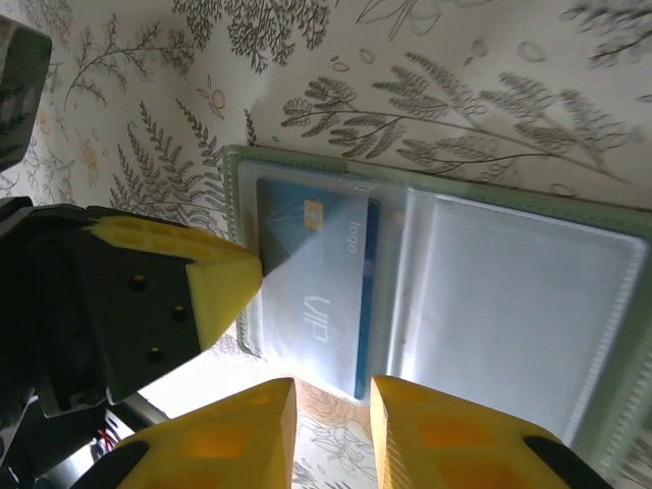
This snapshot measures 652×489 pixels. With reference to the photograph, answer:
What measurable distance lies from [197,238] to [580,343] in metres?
0.139

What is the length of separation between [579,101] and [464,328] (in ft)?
0.237

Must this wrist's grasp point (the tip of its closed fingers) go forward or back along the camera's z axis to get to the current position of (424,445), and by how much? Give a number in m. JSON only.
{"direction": "back", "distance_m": 0.031}

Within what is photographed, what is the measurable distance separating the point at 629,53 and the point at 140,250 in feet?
0.473

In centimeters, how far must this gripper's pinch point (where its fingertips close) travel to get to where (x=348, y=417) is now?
10.6

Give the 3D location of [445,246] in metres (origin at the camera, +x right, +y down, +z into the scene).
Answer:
(0.035, 0.001, 0.121)

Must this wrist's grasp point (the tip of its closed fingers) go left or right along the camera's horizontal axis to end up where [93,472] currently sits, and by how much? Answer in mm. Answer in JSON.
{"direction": "left", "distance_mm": 35}

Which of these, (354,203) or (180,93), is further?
(180,93)

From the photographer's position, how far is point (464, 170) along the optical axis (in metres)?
0.120

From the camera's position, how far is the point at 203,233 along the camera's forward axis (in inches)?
6.74

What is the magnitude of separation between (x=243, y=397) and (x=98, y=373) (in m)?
0.087

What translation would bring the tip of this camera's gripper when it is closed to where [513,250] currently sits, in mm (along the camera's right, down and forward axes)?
(51, -34, 18)

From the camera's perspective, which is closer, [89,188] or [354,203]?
[354,203]

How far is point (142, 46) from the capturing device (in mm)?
184

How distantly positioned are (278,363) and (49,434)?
28.5 cm

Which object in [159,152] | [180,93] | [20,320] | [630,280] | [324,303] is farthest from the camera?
[159,152]

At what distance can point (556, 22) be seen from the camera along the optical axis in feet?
0.315

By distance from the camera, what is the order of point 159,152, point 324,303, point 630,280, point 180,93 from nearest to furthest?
point 630,280
point 324,303
point 180,93
point 159,152

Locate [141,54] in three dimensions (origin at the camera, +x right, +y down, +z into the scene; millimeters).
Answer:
(-89, -89, 185)

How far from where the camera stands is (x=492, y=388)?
13.0 centimetres

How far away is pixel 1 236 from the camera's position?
0.114 m

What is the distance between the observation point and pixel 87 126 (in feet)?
0.768

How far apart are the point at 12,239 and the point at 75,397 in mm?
59

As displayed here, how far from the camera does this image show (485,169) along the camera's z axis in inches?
4.59

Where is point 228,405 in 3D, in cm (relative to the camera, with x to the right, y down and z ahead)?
(-1.9, 3.1, 7.6)

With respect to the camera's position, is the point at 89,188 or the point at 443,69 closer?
the point at 443,69

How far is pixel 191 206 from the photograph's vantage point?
0.202 meters
